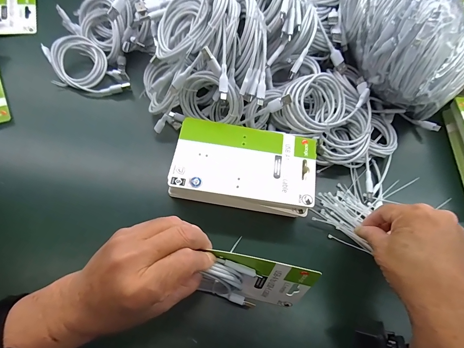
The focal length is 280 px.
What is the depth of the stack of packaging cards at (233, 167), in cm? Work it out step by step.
Opposite edges: (172, 157), (315, 181)
Physical size ≈ 19.1 cm
Size in pixels = sqrt((315 - 172)^2 + (181 - 157)^2) = 145 px
Distance = focal length * physical size / size in pixels = 280 * 19.1 / 145 = 36.9 cm
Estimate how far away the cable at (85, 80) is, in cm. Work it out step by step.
Opposite edges: (52, 81), (129, 81)
Physical size ≈ 12.1 cm
Size in pixels = 129 - 52 = 77 px
Distance = focal length * physical size / size in pixels = 280 * 12.1 / 77 = 44.0 cm
